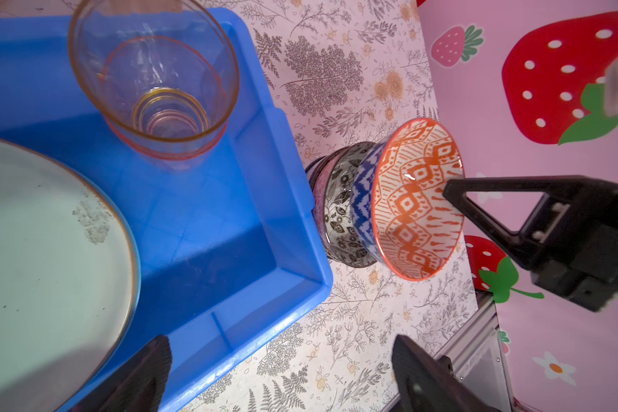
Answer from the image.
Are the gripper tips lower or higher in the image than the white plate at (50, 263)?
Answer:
Lower
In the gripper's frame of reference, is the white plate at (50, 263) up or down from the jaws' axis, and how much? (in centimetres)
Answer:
Down 2.4 centimetres
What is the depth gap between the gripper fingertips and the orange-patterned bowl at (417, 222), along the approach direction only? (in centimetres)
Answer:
13.7 centimetres
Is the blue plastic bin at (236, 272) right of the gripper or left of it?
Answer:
Left
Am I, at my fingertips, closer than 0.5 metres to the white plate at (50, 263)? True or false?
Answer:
True
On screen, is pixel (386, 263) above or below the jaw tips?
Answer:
Above
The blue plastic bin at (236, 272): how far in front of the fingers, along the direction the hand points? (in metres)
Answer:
0.154 metres
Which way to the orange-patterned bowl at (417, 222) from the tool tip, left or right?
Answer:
Right
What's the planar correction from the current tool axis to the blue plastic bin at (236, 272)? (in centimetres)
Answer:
Left 5.2 centimetres and down 8.9 centimetres
